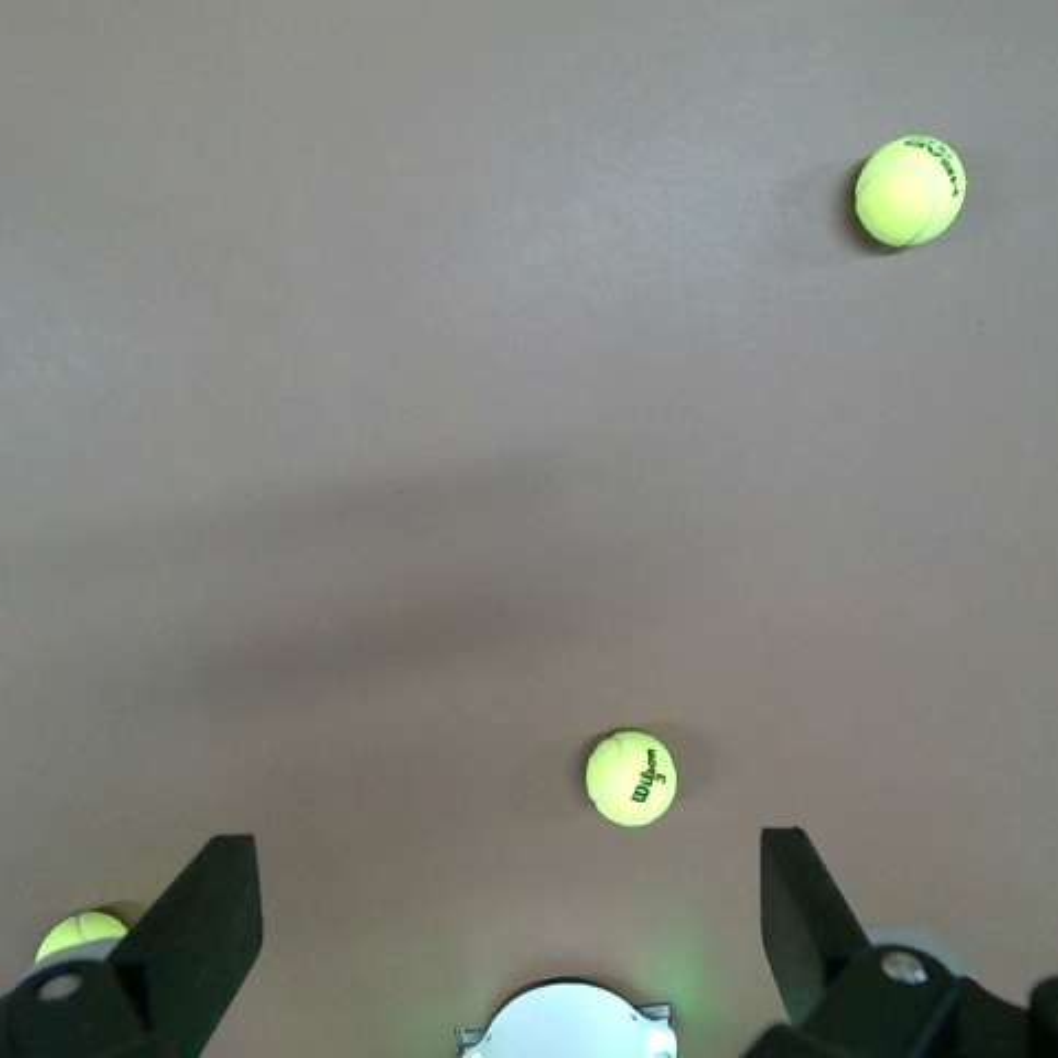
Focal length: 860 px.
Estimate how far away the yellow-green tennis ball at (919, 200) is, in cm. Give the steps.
True span ≈ 6.6 cm
Edge pixels: (874, 154), (947, 228)
Apparent span = sqrt((947 - 874)^2 + (228 - 154)^2) = 104 px
Depth = focal length * true span / apparent span = 860 * 6.6 / 104 = 54.6 cm
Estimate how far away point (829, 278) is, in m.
0.592
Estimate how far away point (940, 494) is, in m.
0.630
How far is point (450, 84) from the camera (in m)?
0.559
